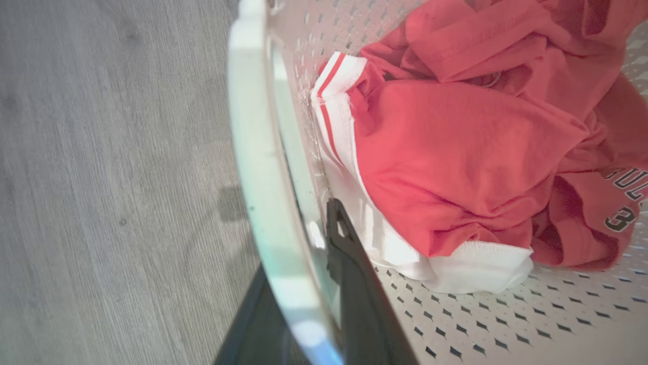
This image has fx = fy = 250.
Estimate the camera's range to the point at [111, 281]. Measure in mm. Answer in JSON. -> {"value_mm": 335}
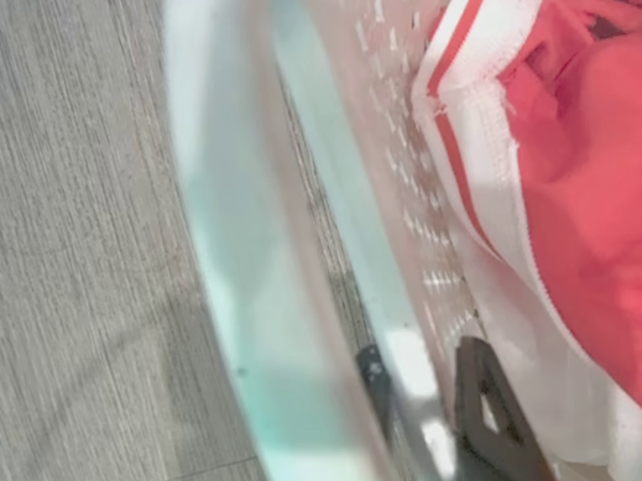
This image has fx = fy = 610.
Estimate the camera's range to the point at [464, 187]. Measure in mm. Answer in JSON. -> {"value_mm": 143}
